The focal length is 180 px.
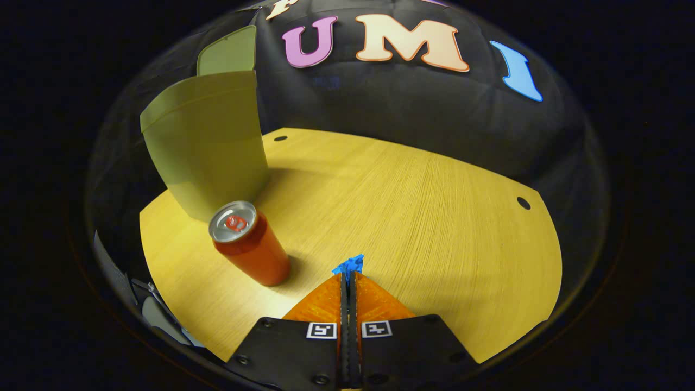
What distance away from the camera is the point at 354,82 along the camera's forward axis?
43.9 centimetres

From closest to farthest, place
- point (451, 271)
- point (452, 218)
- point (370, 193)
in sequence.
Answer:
point (451, 271) < point (452, 218) < point (370, 193)

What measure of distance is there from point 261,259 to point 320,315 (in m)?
0.090

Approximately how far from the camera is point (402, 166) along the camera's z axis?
1.314ft

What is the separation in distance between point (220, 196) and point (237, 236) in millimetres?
154

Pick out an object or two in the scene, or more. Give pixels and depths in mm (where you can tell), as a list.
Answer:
- green bin [208, 146]: 171 mm
- blue crumpled paper [350, 264]
- red pop can [250, 244]: 130 mm
- wooden desktop [434, 218]: 266 mm

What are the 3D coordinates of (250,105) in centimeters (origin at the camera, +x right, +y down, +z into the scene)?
(-15.6, -20.6, 22.2)

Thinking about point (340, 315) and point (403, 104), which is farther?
point (403, 104)

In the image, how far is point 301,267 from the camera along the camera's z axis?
209 mm

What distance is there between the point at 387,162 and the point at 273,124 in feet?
2.168

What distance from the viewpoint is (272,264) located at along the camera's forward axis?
16.3 centimetres

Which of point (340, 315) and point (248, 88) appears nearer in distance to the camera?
point (340, 315)

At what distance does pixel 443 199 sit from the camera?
0.305 metres

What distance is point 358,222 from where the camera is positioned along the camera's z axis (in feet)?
0.867

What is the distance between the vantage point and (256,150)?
29.3 cm

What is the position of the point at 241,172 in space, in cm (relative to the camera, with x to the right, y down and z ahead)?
(-17.1, -7.8, 26.4)

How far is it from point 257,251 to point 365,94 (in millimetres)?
591

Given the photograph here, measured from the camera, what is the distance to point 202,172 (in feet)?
0.600
